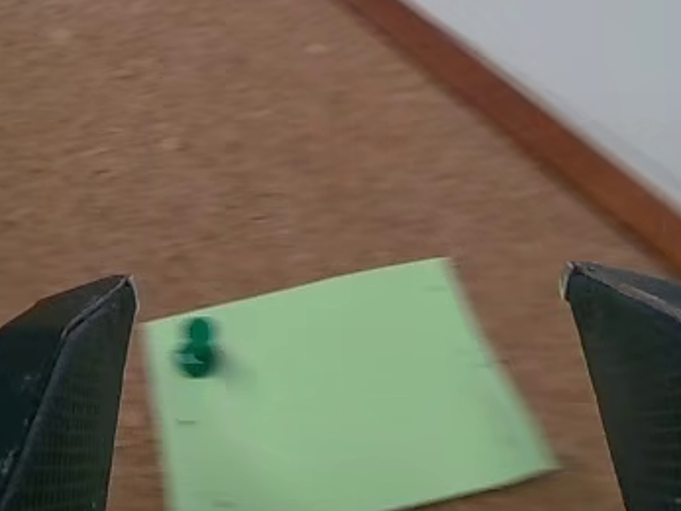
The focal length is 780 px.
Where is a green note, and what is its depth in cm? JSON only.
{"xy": [338, 399], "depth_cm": 15.6}
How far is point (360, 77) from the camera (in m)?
0.22
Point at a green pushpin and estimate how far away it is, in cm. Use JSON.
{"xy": [195, 346], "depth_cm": 15.5}
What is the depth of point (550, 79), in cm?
24.2
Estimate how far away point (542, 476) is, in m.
0.15
